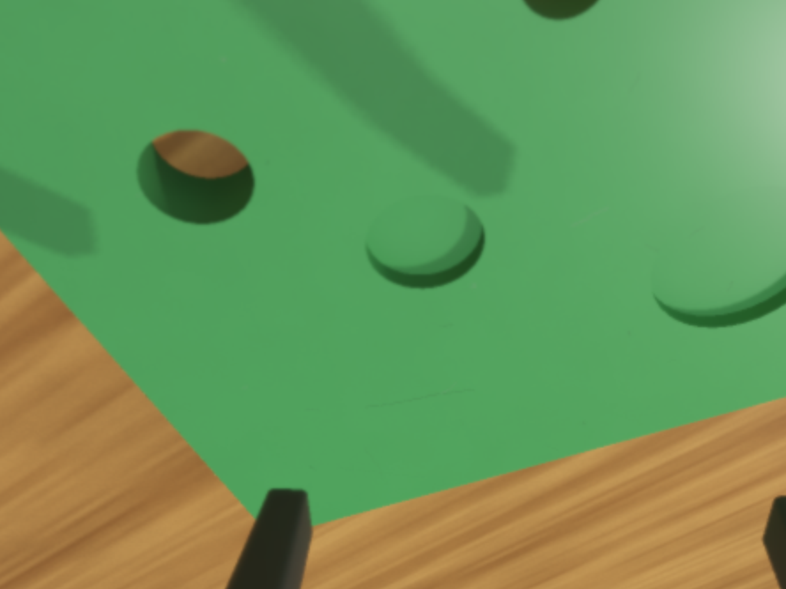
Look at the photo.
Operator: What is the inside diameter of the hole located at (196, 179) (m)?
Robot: 0.017
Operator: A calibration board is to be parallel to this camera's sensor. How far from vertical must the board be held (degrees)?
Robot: 48
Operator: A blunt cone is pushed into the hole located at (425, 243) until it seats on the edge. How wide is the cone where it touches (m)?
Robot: 0.021
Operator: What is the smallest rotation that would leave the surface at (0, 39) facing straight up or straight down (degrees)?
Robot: 0
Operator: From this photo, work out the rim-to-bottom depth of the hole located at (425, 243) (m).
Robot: 0.004
